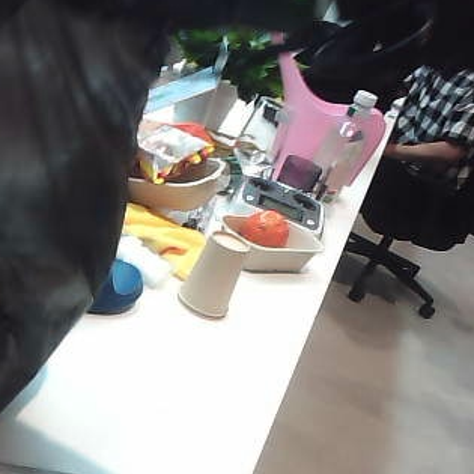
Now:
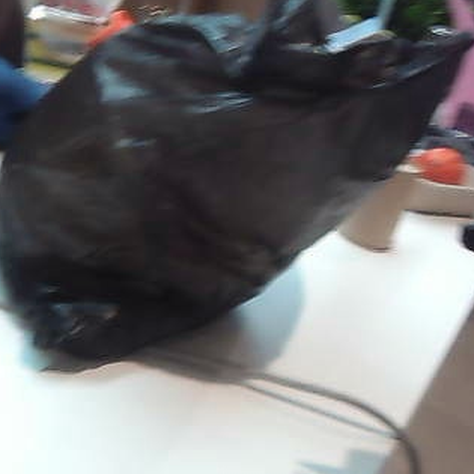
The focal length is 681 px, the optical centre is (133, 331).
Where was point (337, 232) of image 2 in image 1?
[176, 301]
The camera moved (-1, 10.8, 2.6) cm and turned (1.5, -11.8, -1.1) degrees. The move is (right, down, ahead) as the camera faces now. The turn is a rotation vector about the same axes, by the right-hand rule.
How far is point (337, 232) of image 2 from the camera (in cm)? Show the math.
Same point in image 1: (176, 301)
Lens distortion: small
With the camera's turn undone = (176, 301) rotated by (-1.5, 11.8, 1.1) degrees = (321, 320)
Disparity in y = 320 - 232 = 88 px
Pixels from centre = 320 - 331 = -11 px
Depth = (focal length · move down - pixels from centre · move ahead) / disparity = (681 · 10.8 - (-11) · 2.6) / 88 = (7354.8 - (-28.6)) / 88 = 7383.4 / 88 = 83.9 cm
